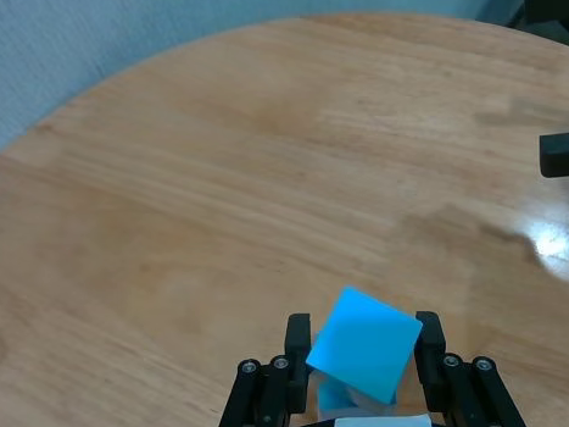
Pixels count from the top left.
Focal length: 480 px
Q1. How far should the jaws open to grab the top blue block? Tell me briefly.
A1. The real-world width of the top blue block is close to 1.1 inches.

